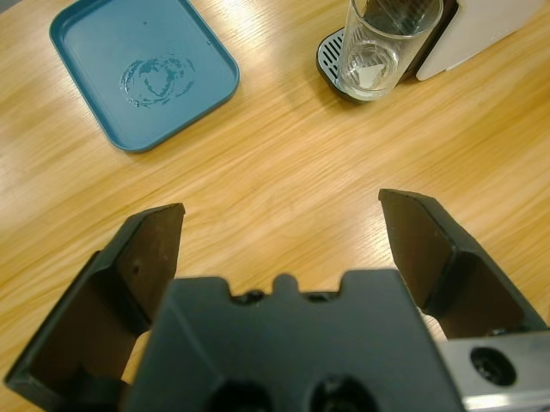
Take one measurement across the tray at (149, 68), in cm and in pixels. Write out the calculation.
Real size ≈ 17.1 cm
Edge pixels: (83, 94), (202, 19)
Apparent size = √((202 - 83)² + (94 - 19)²) = 141 px
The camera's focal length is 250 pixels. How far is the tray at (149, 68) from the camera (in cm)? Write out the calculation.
Distance from the camera = focal length · real size / apparent size = 250 · 17.1 / 141 = 30.3 cm
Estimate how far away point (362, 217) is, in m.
0.28
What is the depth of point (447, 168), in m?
0.28
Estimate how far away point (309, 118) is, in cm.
29.7
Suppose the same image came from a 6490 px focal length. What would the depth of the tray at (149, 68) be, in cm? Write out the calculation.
Distance from the camera = focal length · real size / apparent size = 6490 · 17.1 / 141 = 787.1 cm
